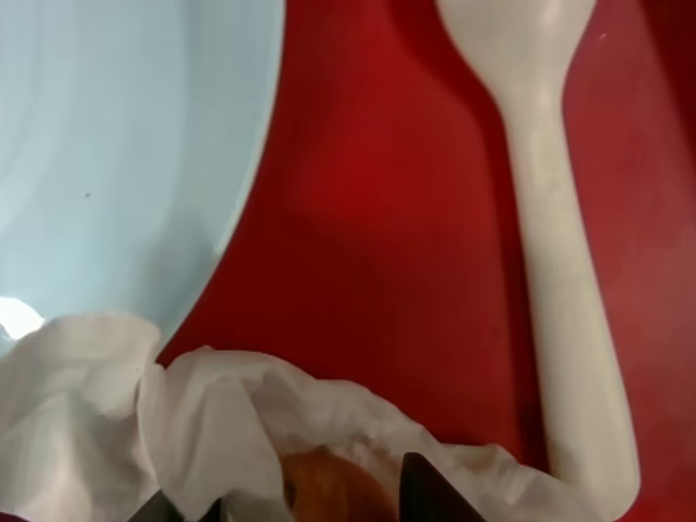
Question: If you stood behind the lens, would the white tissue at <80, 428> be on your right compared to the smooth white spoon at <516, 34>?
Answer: no

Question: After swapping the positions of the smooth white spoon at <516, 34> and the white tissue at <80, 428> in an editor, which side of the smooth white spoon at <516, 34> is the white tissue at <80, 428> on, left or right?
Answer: right

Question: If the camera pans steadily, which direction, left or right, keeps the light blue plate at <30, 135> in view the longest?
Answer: left

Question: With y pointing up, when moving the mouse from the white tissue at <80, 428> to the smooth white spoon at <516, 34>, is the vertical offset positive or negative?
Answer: positive

